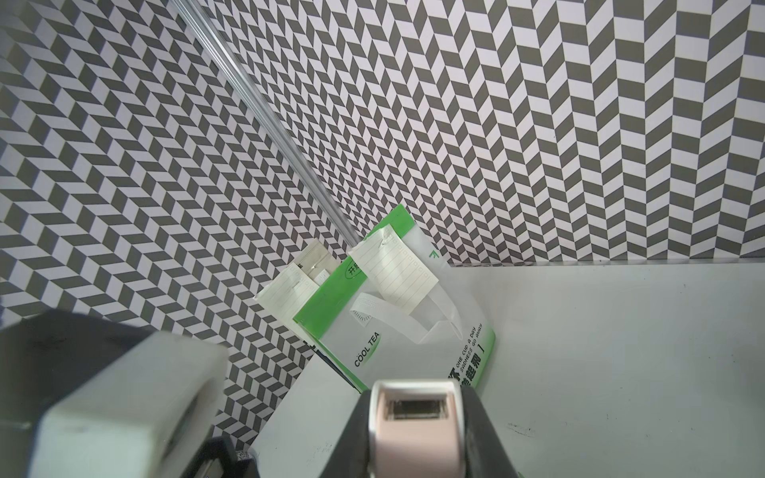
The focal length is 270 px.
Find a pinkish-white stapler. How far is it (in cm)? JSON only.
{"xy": [414, 442], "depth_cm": 6.9}
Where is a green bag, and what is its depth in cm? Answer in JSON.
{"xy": [397, 331], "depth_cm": 32.5}
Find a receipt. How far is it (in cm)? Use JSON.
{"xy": [393, 272], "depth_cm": 34.1}
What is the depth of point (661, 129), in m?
0.316
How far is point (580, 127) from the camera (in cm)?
35.2
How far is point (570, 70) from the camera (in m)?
0.321
